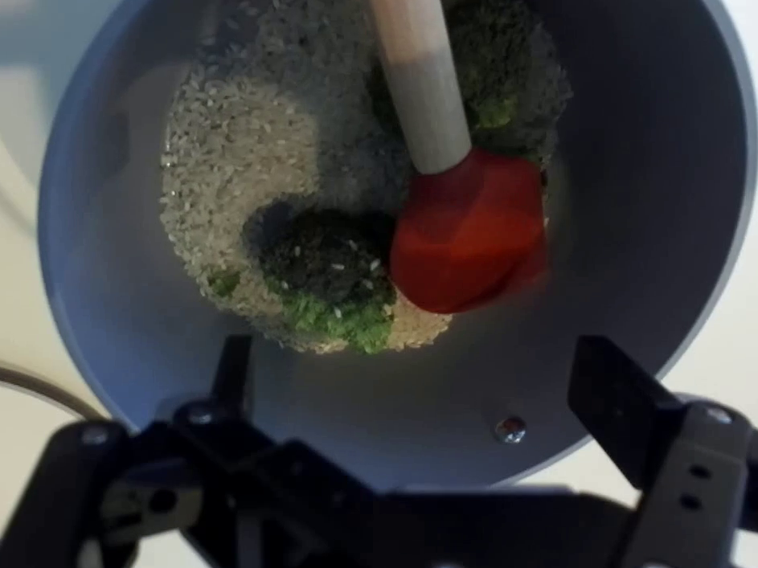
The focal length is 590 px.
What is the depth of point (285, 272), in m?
0.243
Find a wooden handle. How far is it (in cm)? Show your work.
Position in the image: (411, 30)
Opposite edges: (389, 89), (455, 75)
Apparent size = √((455 − 389)² + (89 − 75)²) = 67 px
Physical size ≈ 1.9 cm
Depth = focal length × physical size / apparent size = 590 × 1.9 / 67 = 16.7 cm
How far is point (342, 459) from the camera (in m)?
0.243
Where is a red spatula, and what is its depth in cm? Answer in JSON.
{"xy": [469, 243], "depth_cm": 21.2}
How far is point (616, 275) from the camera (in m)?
0.232
